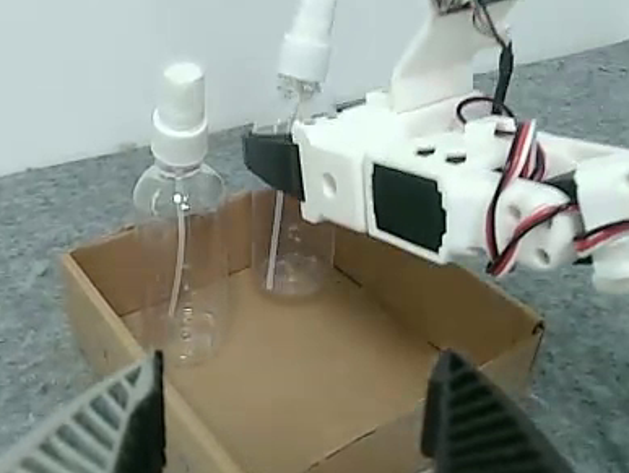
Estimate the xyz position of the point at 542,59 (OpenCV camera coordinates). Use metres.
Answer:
(0.202, -0.158, 0.684)

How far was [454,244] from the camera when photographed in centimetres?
23.2

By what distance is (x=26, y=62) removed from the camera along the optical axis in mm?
433

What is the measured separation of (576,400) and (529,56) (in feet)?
1.347

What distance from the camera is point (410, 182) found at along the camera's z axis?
0.241 meters

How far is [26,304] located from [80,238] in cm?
6.1

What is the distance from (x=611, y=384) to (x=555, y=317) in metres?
0.048

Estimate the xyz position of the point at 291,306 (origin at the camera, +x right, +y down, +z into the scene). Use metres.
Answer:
(-0.012, 0.036, 0.381)

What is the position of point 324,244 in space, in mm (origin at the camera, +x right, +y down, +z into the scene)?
(5, 4, 384)

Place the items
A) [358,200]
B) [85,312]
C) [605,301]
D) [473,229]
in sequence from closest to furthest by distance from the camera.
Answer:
1. [473,229]
2. [358,200]
3. [85,312]
4. [605,301]

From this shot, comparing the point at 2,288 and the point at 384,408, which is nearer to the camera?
the point at 384,408

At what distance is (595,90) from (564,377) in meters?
0.353

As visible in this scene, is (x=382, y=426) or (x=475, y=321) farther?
(x=475, y=321)

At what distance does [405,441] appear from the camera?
28.2 centimetres

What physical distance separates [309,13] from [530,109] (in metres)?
0.330

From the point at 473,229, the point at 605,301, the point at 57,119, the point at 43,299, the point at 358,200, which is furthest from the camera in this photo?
the point at 57,119

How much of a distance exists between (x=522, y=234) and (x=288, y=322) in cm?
17.9

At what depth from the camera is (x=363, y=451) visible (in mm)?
263

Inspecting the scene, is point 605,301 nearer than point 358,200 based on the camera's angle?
No

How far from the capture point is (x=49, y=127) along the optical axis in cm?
46.1

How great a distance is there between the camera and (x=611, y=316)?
0.399 m

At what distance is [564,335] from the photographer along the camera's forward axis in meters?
0.382

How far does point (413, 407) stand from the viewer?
27.4 centimetres
